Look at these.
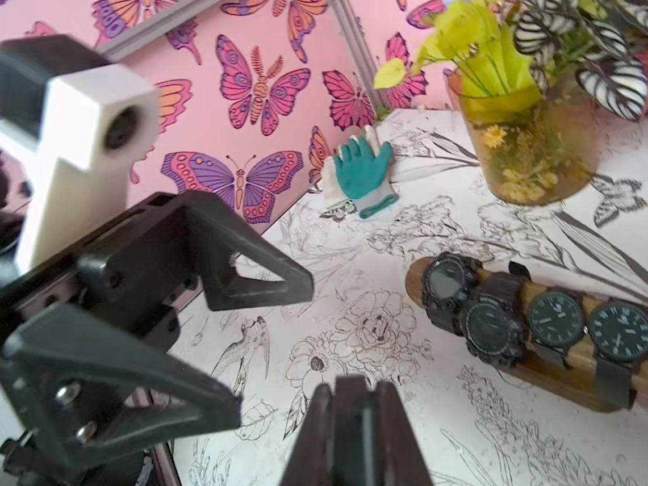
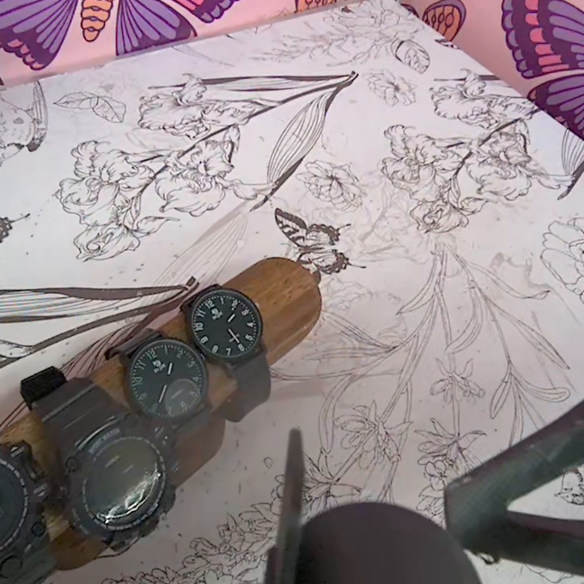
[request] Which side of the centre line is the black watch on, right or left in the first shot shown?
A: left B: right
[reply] B
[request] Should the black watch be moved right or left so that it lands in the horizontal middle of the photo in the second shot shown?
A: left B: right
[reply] B
